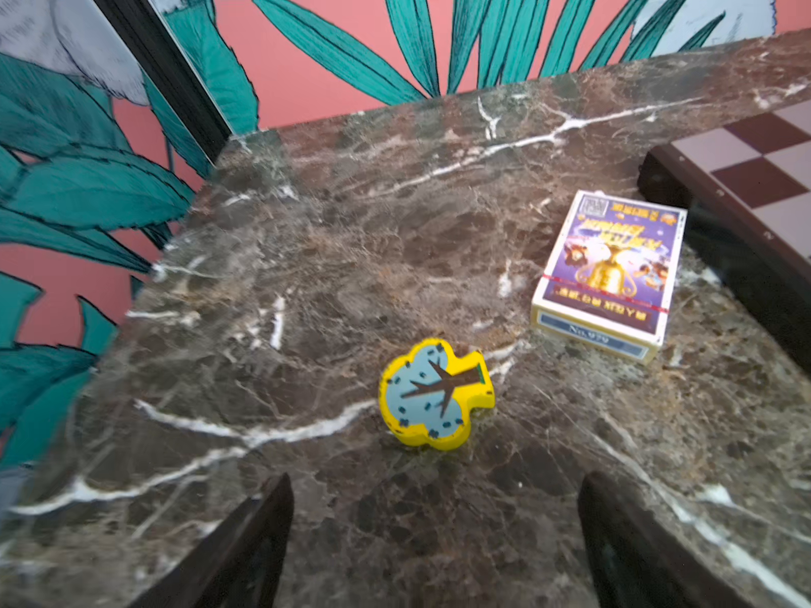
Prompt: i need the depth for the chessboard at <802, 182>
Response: The chessboard at <802, 182> sits 17.5 cm from the camera.

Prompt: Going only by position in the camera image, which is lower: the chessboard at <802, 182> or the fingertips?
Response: The fingertips are lower in the camera image.

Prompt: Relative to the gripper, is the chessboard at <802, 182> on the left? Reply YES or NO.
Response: NO

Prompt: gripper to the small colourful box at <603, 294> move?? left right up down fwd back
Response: The gripper-frame move from the fingertips to the small colourful box at <603, 294> is 8.7 cm right, 1.1 cm up and 9.1 cm forward.

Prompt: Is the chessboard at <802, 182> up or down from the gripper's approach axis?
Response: For pointing at the chessboard at <802, 182>, the required vertical shift in the gripper frame is up.

